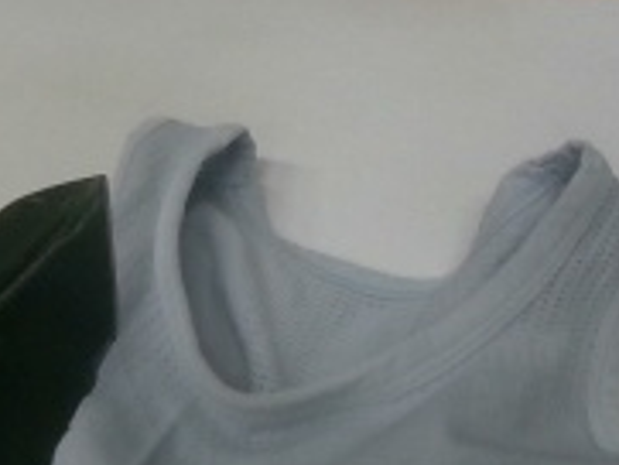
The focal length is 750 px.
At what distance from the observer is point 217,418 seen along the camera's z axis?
246 millimetres

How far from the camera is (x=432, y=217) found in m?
0.301

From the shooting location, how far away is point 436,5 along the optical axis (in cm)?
40.9

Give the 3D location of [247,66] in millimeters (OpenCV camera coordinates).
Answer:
(-32, -88, 390)

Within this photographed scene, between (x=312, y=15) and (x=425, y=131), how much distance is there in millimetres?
123

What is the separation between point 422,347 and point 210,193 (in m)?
0.107

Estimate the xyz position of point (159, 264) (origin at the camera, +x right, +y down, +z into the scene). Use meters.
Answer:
(-0.053, 0.011, 0.266)

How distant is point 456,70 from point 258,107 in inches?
3.97

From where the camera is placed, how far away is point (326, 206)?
31.3 centimetres

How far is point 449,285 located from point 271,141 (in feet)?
0.382

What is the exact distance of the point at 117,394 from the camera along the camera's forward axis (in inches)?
10.31

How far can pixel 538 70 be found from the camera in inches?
14.07

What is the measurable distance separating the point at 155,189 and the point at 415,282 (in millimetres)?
105

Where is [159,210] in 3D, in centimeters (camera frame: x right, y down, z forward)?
(-5.6, -0.9, 27.9)

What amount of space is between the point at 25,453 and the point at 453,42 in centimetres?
34.5

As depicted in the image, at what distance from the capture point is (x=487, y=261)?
0.907ft

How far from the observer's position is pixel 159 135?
30.0cm

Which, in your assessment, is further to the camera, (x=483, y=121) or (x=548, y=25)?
(x=548, y=25)

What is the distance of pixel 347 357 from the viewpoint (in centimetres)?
26.5

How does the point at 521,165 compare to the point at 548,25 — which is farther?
the point at 548,25

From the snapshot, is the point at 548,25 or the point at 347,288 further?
the point at 548,25

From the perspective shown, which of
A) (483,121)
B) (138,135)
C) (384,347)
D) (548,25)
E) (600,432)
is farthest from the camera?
(548,25)

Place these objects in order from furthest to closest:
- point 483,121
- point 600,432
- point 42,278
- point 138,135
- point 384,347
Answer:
1. point 483,121
2. point 138,135
3. point 384,347
4. point 600,432
5. point 42,278
